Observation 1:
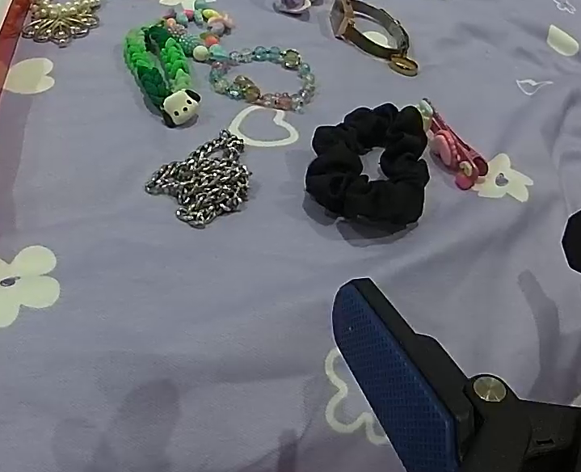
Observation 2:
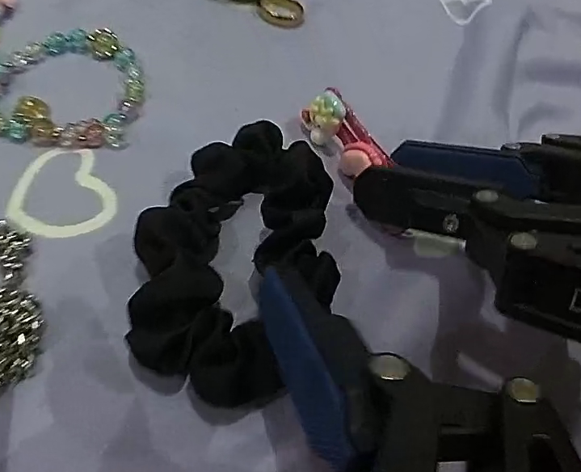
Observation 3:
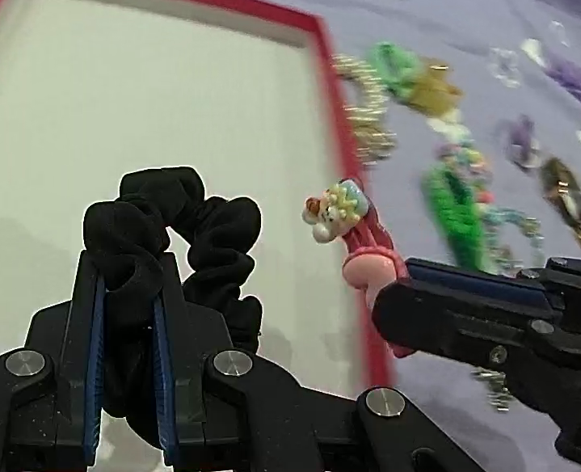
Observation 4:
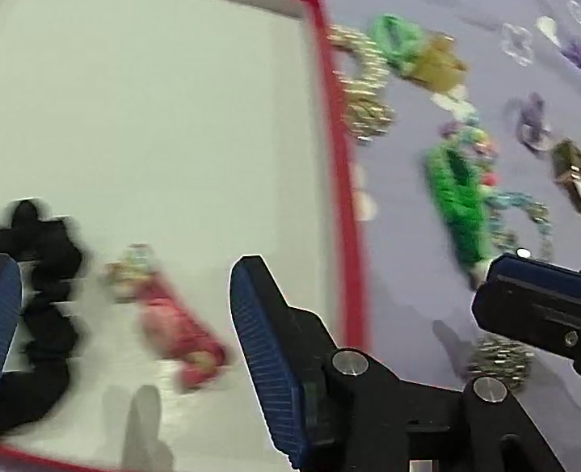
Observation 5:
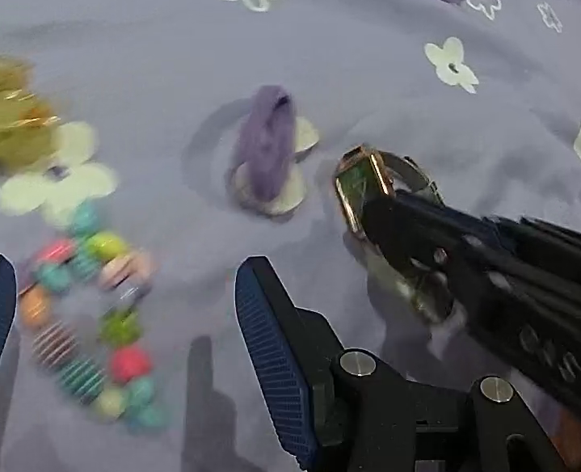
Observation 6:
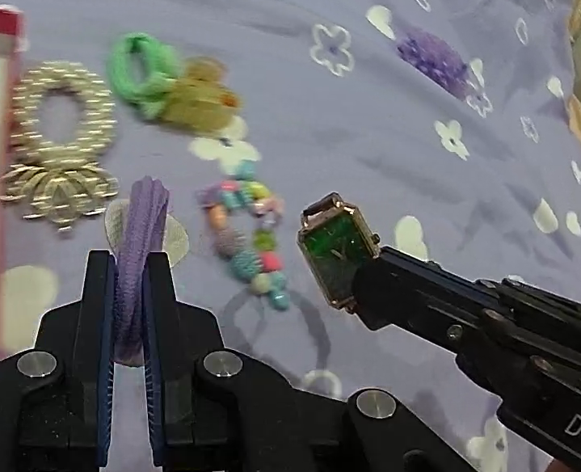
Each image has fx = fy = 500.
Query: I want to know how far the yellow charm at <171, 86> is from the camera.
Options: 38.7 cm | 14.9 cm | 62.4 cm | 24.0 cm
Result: 24.0 cm
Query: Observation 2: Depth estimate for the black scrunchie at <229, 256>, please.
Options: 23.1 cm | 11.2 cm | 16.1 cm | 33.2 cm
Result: 16.1 cm
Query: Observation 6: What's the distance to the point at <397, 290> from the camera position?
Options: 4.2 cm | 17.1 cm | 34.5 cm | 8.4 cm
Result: 17.1 cm
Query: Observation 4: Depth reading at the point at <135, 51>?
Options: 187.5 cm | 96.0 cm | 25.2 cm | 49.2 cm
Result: 25.2 cm
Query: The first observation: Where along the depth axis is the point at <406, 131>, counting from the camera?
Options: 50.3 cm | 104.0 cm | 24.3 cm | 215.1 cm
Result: 24.3 cm
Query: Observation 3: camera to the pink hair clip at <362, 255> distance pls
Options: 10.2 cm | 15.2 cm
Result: 15.2 cm
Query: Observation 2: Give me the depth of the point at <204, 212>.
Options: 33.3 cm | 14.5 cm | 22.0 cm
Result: 14.5 cm
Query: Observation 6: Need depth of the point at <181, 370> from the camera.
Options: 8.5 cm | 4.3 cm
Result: 8.5 cm
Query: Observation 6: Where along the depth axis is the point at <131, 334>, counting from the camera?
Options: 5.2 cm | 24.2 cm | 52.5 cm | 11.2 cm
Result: 11.2 cm
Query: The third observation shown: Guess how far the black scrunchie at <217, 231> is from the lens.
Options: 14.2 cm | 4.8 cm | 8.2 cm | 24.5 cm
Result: 14.2 cm
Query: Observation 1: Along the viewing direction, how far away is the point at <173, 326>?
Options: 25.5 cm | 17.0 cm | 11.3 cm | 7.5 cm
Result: 17.0 cm
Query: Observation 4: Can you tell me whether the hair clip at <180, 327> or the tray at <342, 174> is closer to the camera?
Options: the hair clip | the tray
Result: the hair clip
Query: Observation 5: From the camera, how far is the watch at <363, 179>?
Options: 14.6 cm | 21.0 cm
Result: 21.0 cm
